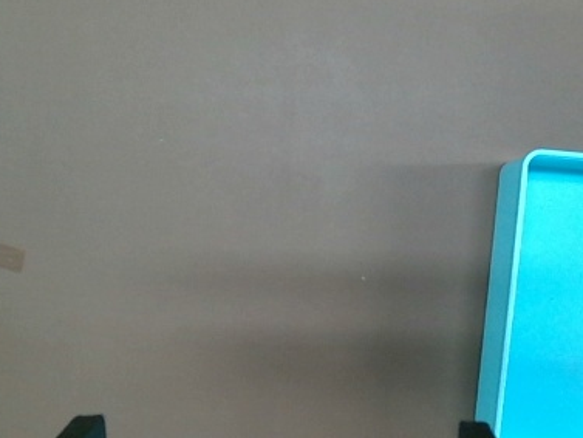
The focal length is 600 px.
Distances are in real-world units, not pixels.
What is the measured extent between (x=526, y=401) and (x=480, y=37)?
358 millimetres

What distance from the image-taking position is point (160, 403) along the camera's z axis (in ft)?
2.003

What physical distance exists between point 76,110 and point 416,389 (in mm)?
431

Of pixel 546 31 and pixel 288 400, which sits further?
pixel 288 400

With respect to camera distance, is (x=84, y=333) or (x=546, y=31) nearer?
(x=546, y=31)

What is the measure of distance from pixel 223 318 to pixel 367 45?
299mm

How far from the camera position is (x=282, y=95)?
22.62 inches

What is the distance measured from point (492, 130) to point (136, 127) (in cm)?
34.3

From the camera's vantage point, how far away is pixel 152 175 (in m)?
0.591

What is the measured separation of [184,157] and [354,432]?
32.1cm

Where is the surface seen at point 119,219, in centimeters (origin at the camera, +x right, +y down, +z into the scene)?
(-16.7, 0.0, 59.7)

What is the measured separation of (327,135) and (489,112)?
157 mm

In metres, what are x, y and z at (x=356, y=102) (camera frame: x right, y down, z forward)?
(0.062, -0.111, 0.570)

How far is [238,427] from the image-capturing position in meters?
0.607

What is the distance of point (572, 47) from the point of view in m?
0.550

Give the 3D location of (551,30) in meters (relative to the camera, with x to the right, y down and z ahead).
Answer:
(0.246, -0.179, 0.550)

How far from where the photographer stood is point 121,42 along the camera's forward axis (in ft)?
1.909

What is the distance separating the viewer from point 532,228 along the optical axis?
565 millimetres

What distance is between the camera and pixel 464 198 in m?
0.570

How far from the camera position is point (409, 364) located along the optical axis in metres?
0.588

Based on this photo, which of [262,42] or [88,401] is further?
[88,401]
